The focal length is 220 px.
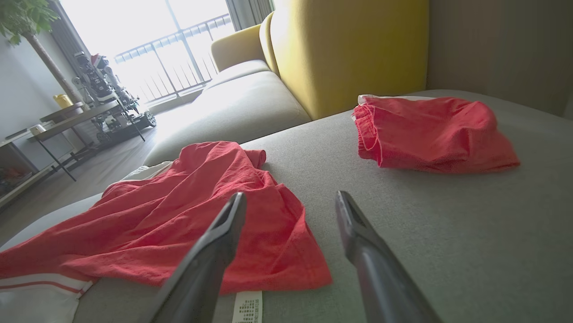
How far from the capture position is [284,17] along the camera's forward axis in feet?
2.336

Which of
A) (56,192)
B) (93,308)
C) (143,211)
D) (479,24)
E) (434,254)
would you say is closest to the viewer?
(434,254)

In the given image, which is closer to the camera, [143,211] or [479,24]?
[143,211]

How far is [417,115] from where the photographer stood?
0.271 metres

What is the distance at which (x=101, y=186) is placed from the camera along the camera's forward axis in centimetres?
150.6

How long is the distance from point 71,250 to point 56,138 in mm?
2768

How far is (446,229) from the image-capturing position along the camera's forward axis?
0.184 metres

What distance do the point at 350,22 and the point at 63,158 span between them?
9.617 feet

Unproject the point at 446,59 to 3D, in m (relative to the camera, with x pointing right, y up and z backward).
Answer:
(0.349, 0.221, -0.476)

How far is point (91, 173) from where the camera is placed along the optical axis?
1.815m

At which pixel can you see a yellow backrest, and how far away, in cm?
(344, 50), 50.4 cm

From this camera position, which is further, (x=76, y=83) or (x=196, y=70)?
(x=196, y=70)

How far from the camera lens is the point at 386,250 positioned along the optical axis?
0.070m

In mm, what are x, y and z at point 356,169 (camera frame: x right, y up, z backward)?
(86, -11, -275)

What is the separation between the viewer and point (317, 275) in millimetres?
172

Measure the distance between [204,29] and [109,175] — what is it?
2.252 meters

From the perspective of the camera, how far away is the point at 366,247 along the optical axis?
0.234 ft

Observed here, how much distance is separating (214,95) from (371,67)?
2.761 feet
